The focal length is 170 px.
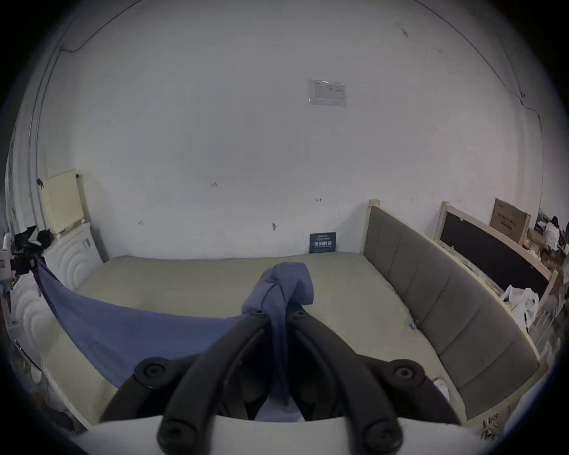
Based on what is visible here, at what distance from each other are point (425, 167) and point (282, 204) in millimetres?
1069

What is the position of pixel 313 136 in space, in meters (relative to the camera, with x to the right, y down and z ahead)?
(0.161, -0.499, 0.851)

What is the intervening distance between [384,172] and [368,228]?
37.8 centimetres

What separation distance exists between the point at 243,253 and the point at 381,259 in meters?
0.822

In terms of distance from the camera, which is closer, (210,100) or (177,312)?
(177,312)

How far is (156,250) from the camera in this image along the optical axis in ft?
3.379

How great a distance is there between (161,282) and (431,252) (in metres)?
1.295

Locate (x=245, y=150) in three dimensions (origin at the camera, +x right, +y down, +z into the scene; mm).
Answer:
(-209, -415, 858)

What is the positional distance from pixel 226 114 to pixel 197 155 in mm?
279

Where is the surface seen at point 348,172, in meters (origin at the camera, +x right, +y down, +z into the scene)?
(0.376, -0.321, 0.934)

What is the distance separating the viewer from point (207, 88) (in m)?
0.690

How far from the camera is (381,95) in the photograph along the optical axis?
2.430ft

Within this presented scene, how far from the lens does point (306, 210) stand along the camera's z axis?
39.76 inches

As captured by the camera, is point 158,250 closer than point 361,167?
No

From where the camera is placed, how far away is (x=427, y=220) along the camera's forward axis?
1084mm

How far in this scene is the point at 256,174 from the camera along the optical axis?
0.911 m

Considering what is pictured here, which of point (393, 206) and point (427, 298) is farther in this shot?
point (393, 206)

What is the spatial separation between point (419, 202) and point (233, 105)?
1.397 m

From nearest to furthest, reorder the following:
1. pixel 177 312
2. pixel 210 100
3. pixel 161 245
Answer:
pixel 177 312
pixel 210 100
pixel 161 245

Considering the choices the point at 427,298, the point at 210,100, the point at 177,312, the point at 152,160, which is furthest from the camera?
the point at 152,160

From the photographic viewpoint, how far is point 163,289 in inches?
29.05

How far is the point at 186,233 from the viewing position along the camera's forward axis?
1.003 metres

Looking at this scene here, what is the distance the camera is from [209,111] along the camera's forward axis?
2.462 feet
